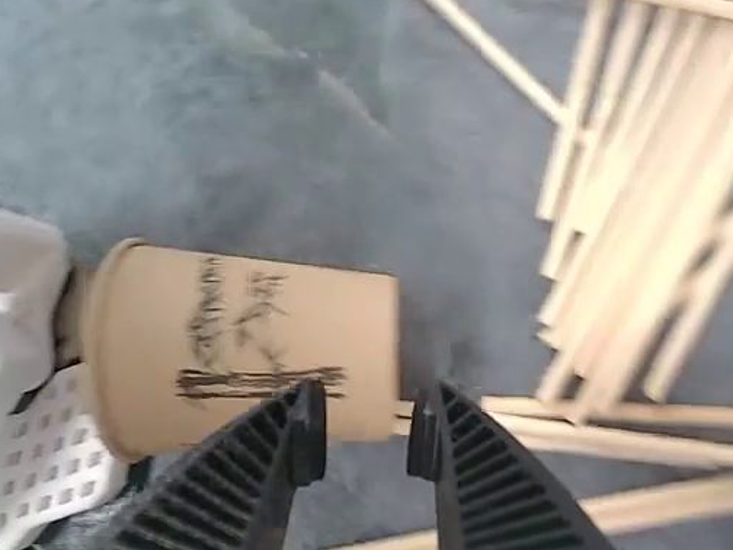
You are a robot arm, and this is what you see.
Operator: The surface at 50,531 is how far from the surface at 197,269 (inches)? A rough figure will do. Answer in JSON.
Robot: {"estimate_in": 5}
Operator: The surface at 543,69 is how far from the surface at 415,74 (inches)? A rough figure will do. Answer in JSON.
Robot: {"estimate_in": 2}
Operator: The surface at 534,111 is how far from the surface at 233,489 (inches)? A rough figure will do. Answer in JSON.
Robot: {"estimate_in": 8}
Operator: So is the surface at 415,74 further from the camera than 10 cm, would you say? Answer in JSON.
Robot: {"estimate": true}
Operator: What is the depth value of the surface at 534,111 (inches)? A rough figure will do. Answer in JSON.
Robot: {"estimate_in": 10}
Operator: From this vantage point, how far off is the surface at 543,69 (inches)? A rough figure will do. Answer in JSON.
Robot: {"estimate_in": 10}
